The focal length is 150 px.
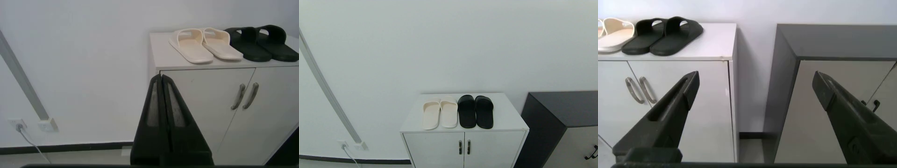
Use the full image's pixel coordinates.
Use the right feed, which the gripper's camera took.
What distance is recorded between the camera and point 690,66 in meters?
0.443

